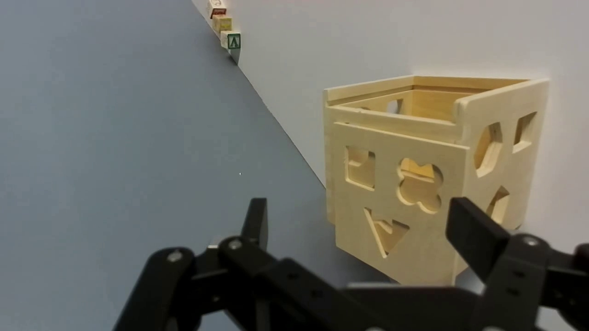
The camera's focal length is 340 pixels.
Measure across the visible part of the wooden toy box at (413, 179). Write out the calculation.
True size ≈ 19.0 cm
Edge pixels: (326, 177), (530, 183)
Size in the image = √((530 - 326)² + (183 - 177)²) = 204 px
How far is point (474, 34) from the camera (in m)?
0.33
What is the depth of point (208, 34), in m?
0.80
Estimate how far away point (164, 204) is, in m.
0.49
